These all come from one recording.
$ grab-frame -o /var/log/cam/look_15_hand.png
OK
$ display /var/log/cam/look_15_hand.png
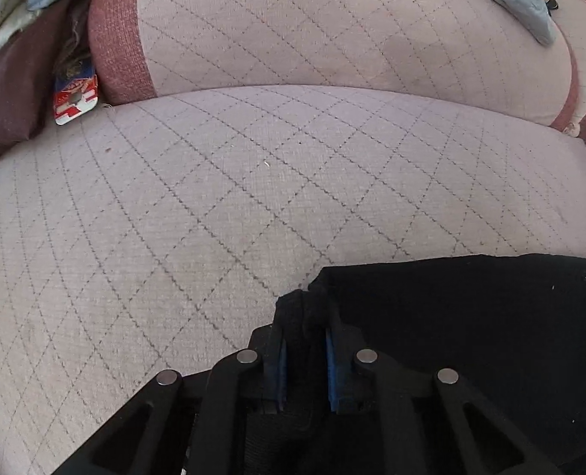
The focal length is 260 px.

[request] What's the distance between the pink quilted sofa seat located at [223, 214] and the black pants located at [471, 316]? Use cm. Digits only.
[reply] 15.9
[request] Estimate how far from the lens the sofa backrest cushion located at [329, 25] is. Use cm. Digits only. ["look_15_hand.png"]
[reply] 19.5
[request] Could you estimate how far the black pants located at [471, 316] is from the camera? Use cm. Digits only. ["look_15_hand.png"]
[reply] 11.9
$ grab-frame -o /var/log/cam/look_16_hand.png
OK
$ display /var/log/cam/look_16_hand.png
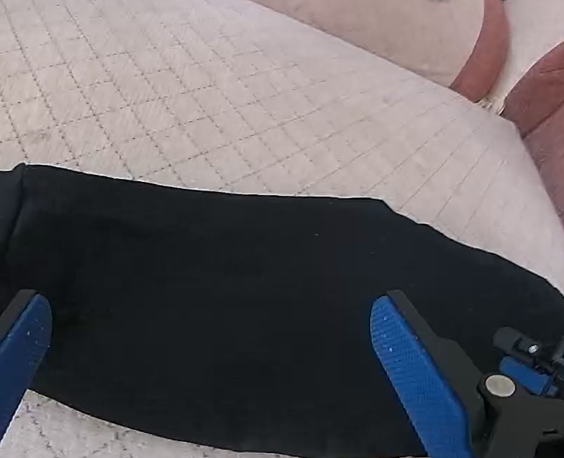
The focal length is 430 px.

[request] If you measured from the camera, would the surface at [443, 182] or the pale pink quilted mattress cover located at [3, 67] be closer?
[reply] pale pink quilted mattress cover located at [3, 67]
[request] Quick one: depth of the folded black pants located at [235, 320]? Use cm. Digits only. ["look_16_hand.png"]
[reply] 25.2
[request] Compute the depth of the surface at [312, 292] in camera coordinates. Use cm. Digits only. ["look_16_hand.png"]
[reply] 28.6
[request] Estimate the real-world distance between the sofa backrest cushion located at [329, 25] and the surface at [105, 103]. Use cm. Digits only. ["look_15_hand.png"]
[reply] 26.2
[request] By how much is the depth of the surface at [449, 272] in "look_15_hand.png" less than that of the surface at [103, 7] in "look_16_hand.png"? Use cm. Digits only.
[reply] 28.0
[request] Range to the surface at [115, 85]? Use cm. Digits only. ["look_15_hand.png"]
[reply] 21.4
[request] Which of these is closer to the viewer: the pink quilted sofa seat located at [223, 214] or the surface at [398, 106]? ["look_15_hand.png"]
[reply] pink quilted sofa seat located at [223, 214]
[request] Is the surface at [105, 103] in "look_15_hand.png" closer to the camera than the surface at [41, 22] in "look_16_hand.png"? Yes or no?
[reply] yes
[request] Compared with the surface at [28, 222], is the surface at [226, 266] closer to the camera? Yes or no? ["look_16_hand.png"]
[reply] no
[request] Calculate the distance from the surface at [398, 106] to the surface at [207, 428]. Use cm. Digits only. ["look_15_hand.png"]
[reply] 28.1
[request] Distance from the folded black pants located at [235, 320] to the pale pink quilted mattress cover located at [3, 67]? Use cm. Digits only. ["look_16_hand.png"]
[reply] 28.6
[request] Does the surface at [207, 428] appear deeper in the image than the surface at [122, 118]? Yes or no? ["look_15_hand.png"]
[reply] no
